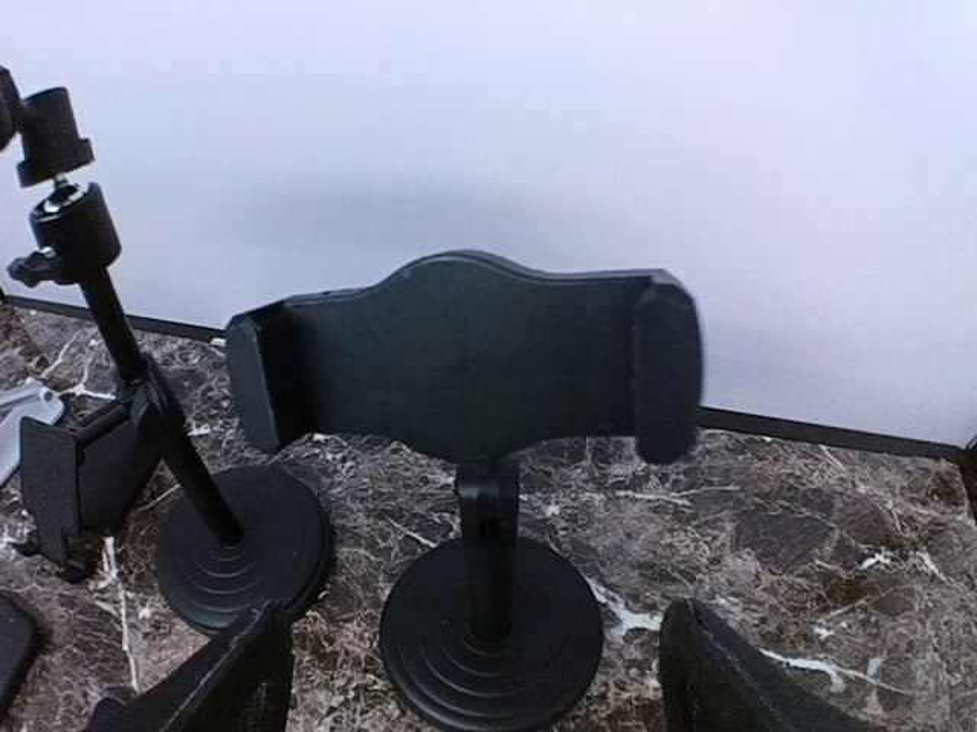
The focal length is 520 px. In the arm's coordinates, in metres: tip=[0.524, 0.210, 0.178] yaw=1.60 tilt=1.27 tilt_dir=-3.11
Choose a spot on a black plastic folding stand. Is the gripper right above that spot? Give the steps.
Black plastic folding stand: pixel (473, 357)
Spot straight below the gripper: below the picture
Error right in the picture: about 0.000 m
Error up in the picture: about 0.030 m
Picture right, in the arm's axes = (cos(yaw), sin(yaw)) = (cos(1.60), sin(1.60)) = (-0.029, 1.000)
Picture up, in the arm's axes = (-sin(yaw), cos(yaw)) = (-1.000, -0.029)
Move = error right * picture right + error up * picture up = 0.000 * (-0.029, 1.000) + 0.030 * (-1.000, -0.029) = (-0.030, -0.001) m
Goal = tip + move = (0.524, 0.210) + (-0.030, -0.001) = (0.494, 0.209) m
Distance to move = sqrt((-0.030)^2 + (-0.001)^2) = 0.030 m
Lined up (within 0.02 m)? 0.030 >= 0.02, so no
